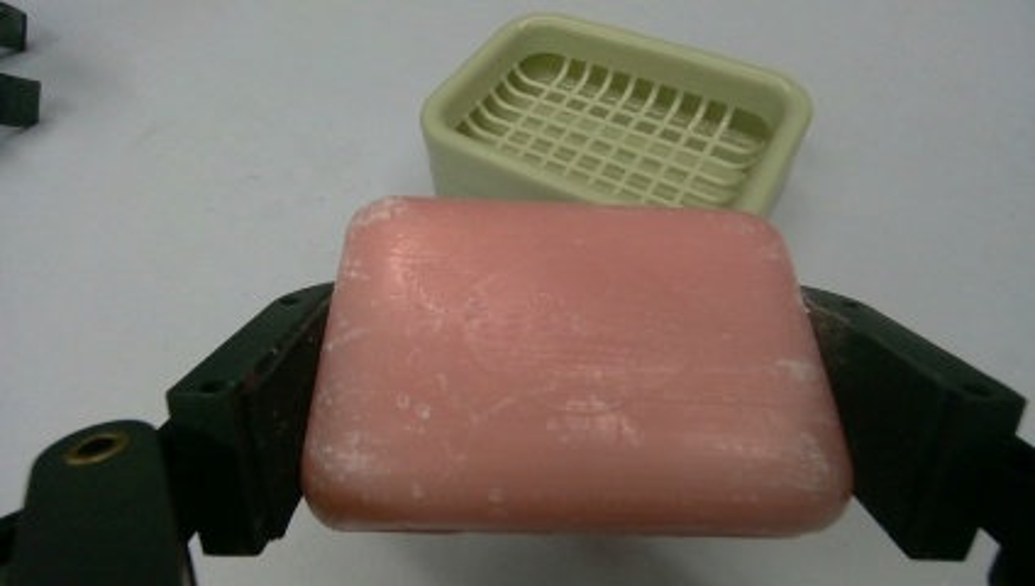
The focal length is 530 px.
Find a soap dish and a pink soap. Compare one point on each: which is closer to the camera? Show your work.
Soap dish: at (587, 113), depth ≈ 20.5 cm
Pink soap: at (572, 377), depth ≈ 7.2 cm
Compare the depths: 7.2 < 20.5
Answer: pink soap
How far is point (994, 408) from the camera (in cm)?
6.1
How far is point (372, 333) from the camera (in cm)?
7.5
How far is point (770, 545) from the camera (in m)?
0.135
